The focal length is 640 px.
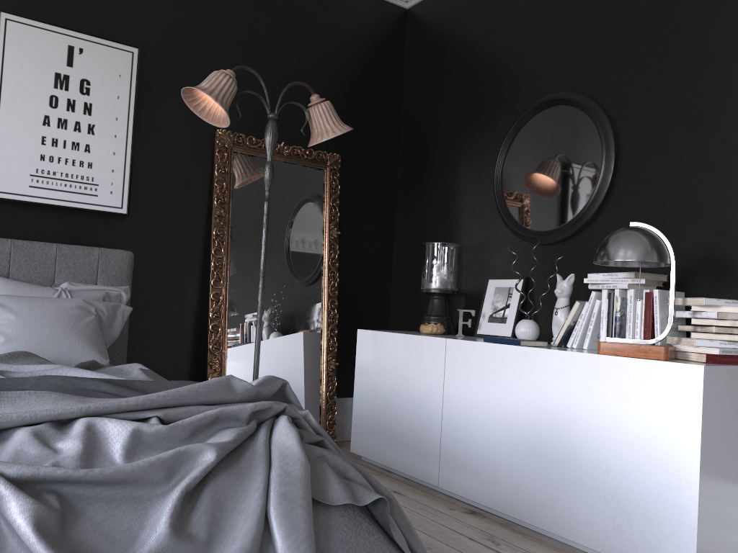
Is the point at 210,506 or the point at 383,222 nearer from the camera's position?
the point at 210,506

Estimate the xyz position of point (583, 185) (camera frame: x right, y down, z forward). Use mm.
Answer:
(1233, -598, 3675)

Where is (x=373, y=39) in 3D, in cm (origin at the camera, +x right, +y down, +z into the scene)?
(4, -200, 510)

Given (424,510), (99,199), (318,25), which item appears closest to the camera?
(424,510)

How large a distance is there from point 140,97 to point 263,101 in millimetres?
867

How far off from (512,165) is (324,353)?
1865 mm

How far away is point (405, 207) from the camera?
5.13 m

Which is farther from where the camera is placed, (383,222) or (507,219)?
(383,222)

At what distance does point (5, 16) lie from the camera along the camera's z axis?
11.9ft

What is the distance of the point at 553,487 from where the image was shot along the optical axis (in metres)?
2.94

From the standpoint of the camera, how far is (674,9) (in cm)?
331

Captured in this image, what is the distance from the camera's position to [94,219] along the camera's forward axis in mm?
3943

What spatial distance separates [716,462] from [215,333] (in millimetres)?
2952

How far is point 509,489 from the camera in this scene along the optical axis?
3160 mm

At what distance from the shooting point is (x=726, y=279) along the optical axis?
300 cm

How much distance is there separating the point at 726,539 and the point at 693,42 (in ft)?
7.70

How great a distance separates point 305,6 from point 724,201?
10.6ft

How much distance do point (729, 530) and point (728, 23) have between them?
232 cm

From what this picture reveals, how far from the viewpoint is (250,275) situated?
4.40 metres

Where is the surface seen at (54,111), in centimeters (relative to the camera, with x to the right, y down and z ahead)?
(-185, -105, 377)

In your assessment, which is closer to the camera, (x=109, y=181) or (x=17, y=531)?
(x=17, y=531)

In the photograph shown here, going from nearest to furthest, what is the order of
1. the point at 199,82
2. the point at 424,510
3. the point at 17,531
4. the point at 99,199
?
1. the point at 17,531
2. the point at 424,510
3. the point at 99,199
4. the point at 199,82

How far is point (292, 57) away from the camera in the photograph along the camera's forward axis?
4.69m
